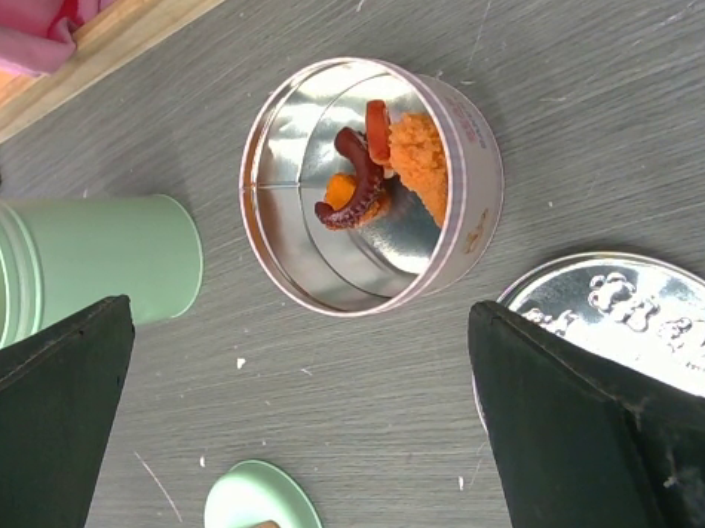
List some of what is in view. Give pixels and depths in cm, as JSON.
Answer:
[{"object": "open round metal tin", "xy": [285, 235], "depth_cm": 36.3}]

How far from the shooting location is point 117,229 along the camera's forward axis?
40.4 centimetres

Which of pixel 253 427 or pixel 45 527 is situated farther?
pixel 253 427

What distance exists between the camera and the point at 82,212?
0.394 meters

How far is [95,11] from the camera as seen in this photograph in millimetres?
455

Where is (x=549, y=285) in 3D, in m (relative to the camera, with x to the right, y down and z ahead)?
(0.102, 0.011, 0.312)

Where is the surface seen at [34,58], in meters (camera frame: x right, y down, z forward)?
(-0.233, -0.151, 0.403)

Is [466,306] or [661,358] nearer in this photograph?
[661,358]

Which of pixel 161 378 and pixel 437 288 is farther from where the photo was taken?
pixel 161 378

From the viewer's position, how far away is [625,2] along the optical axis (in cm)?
27.8

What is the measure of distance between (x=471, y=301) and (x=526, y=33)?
0.484 ft

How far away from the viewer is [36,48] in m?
0.402

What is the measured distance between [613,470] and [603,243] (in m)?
0.234

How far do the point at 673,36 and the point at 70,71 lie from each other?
44.4 centimetres

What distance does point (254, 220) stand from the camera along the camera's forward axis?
347 millimetres

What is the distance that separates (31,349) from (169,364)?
0.418 meters

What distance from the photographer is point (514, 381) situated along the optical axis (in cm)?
12.2

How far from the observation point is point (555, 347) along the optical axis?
4.35 inches
